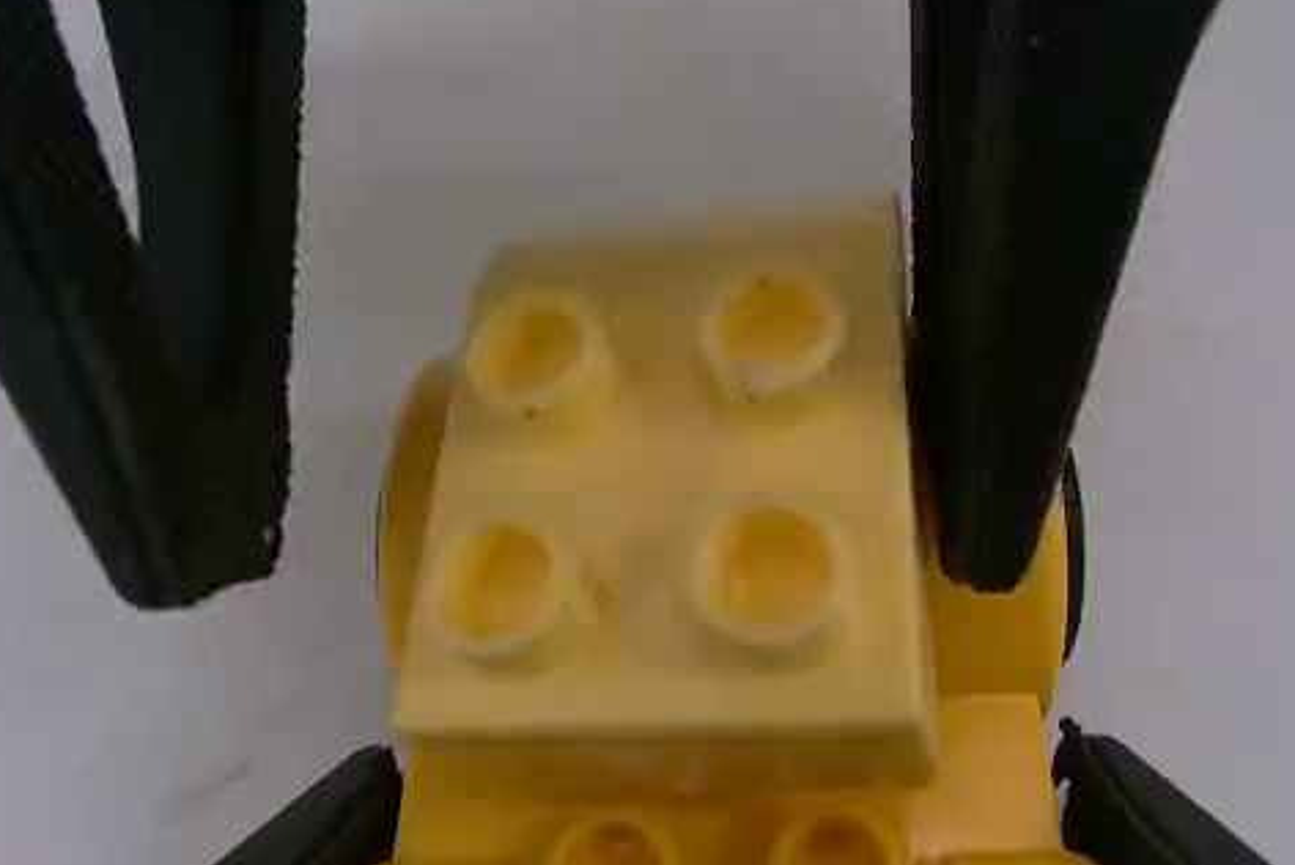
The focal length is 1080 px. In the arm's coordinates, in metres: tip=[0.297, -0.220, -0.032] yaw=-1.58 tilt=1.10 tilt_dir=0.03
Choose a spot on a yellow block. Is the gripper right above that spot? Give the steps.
Yellow block: at (668, 589)
Going straight down, the gripper lands at: (736, 803)
Error right in the image: about -0.002 m
Error up in the image: about 0.004 m
Image right, in the arm's axes = (cos(yaw), sin(yaw)) = (cos(-1.58), sin(-1.58)) = (-0.009, -1.000)
Image up, in the arm's axes = (-sin(yaw), cos(yaw)) = (1.000, -0.009)
Move = error right * image right + error up * image up = -0.002 * (-0.009, -1.000) + 0.004 * (1.000, -0.009) = (0.004, 0.002) m
Goal = tip + move = (0.297, -0.220) + (0.004, 0.002) = (0.301, -0.218) m
Length of the move = sqrt(0.004^2 + 0.002^2) = 0.004 m
Lined up (within 0.02 m)? 0.004 < 0.02, so yes
